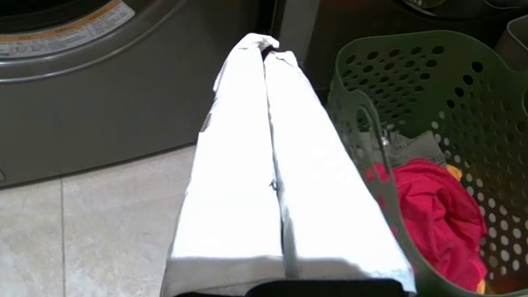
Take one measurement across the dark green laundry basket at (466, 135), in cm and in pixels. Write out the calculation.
True span ~ 41.1 cm
Edges: (434, 31), (515, 295)
Span in the image = sqrt((515 - 434)**2 + (295 - 31)**2) = 276 px
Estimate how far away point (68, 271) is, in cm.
73.7
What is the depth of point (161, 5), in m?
0.63
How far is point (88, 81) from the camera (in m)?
0.67
